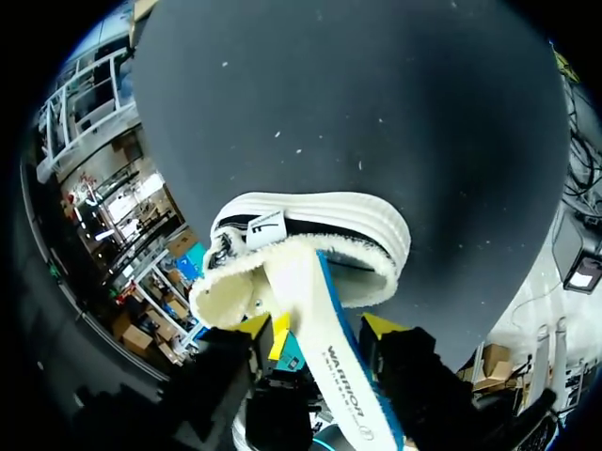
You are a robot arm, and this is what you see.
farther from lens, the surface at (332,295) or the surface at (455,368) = surface at (455,368)
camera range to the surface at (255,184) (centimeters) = 20.3
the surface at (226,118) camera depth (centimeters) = 15.9
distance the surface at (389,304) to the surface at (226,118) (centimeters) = 27.0
